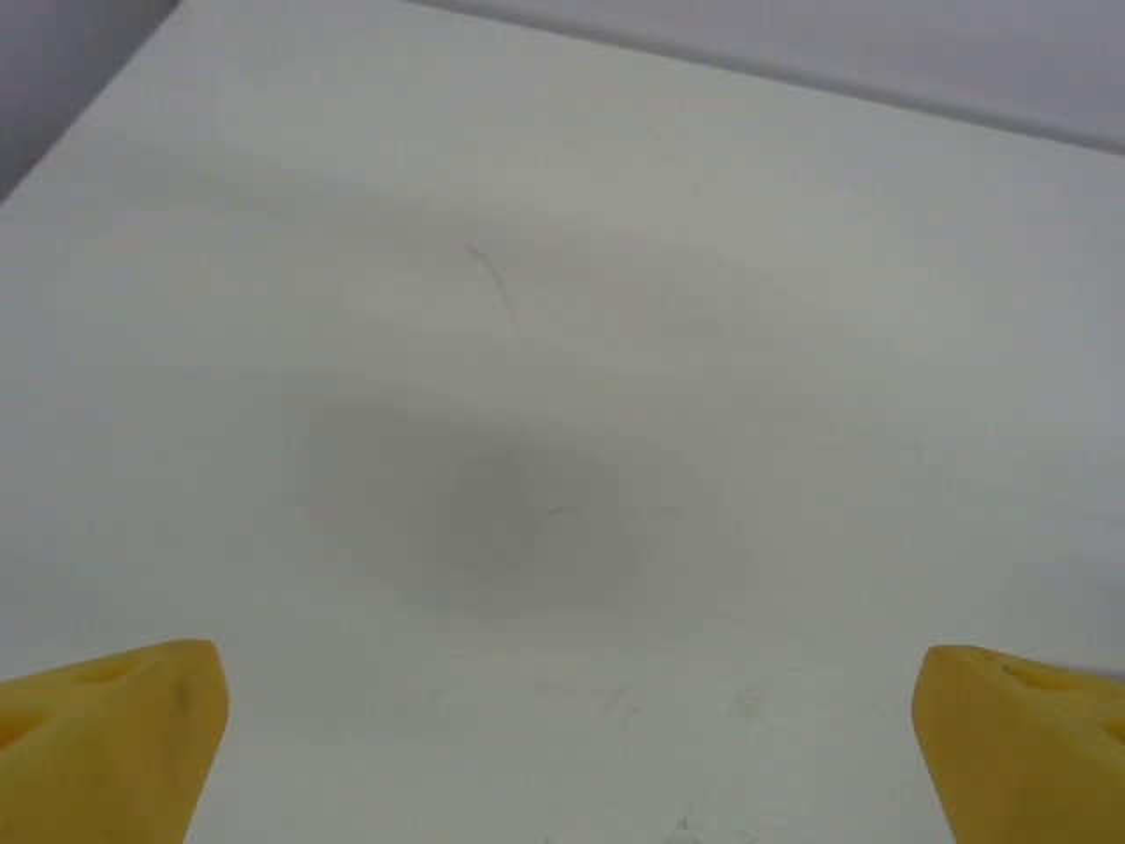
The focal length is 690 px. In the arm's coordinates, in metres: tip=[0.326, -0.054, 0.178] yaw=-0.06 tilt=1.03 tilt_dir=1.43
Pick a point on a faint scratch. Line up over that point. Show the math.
Faint scratch: at (480, 255)
Where the gripper would land: (507, 783)
Error right in the image ≈ -0.024 m
Error up in the image ≈ 0.238 m
Image right, in the arm's axes = (cos(yaw), sin(yaw)) = (cos(-0.06), sin(-0.06)) = (0.998, -0.060)
Image up, in the arm's axes = (-sin(yaw), cos(yaw)) = (0.060, 0.998)
Move = error right × image right + error up × image up = -0.024 × (0.998, -0.060) + 0.238 × (0.060, 0.998) = (-0.010, 0.239) m
Goal = tip + move = (0.326, -0.054) + (-0.010, 0.239) = (0.316, 0.185) m
Length of the move = √((-0.010)² + 0.239²) = 0.239 m
Lined up to begin with (within 0.02 m)? 0.239 ≥ 0.02, so no
